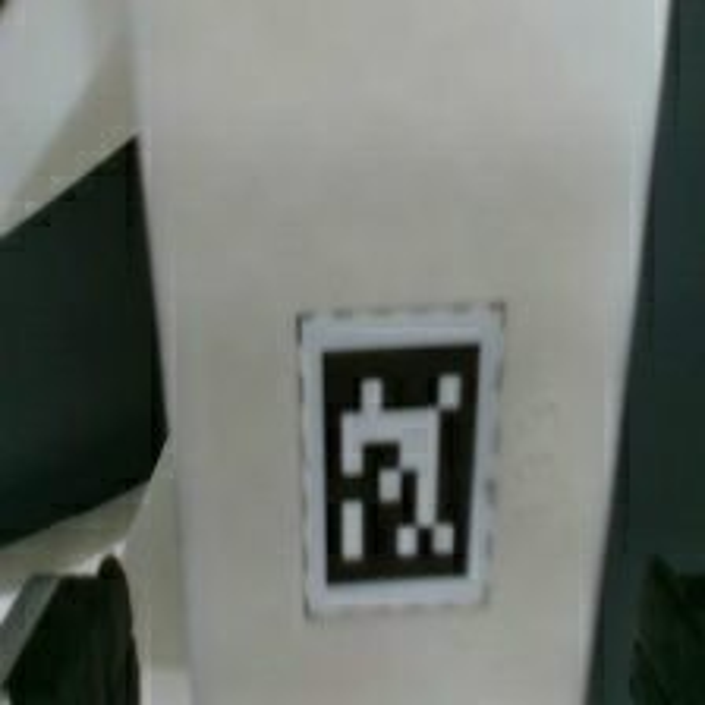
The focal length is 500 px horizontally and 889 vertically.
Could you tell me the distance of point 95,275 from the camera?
0.223 metres

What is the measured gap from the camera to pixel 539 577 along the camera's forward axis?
72mm

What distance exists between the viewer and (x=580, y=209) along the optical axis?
2.40 inches

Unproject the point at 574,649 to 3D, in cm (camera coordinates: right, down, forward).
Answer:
(3.3, 2.6, 7.5)

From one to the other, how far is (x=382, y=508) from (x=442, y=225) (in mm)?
23

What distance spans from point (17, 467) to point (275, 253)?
238 millimetres

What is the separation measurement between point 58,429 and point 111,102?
0.592 ft

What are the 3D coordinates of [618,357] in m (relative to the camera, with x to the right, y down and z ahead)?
(0.034, 0.001, 0.065)

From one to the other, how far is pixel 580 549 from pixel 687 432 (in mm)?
238

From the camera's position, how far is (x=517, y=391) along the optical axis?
6.6 centimetres

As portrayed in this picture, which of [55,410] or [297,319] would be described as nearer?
[297,319]

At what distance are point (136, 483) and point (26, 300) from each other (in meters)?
0.067

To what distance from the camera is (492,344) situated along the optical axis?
64 millimetres

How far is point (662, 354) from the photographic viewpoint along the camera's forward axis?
9.92 inches

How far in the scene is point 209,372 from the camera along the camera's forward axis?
2.46 inches

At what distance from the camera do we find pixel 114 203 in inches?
8.57

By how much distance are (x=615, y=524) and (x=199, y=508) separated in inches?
10.36

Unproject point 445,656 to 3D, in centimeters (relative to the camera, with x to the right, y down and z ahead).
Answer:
(1.3, 2.6, 7.4)

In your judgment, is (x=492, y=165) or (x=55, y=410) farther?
(x=55, y=410)

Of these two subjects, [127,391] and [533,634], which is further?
[127,391]

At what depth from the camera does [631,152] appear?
60 mm
